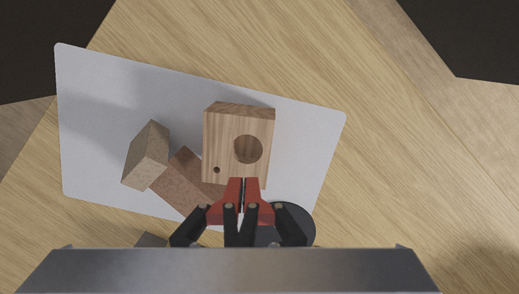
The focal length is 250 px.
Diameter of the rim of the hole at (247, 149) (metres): 0.034
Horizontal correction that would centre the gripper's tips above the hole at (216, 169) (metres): 0.055
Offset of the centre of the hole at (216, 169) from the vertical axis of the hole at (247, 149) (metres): 0.042
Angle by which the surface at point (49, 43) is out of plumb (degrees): 0
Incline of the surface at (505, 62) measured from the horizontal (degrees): 90
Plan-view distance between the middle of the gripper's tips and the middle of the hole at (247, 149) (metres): 0.013
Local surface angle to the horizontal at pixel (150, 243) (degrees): 90
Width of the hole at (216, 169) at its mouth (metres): 0.008
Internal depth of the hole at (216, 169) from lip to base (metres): 0.012
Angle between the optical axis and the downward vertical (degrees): 21
